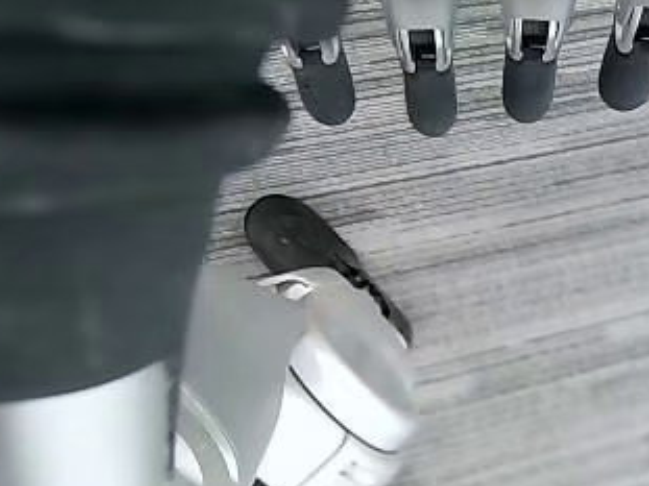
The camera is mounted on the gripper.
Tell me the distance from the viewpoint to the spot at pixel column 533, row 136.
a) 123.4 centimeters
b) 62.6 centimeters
b
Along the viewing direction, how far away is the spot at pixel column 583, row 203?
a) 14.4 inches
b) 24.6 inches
b
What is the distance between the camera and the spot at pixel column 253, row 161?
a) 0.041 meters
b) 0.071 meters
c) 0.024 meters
b
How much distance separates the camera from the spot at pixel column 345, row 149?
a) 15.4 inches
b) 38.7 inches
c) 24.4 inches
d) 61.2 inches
c
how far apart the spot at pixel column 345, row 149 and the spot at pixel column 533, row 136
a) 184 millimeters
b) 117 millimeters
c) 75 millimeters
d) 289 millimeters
a
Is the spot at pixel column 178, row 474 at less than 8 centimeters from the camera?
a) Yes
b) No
b
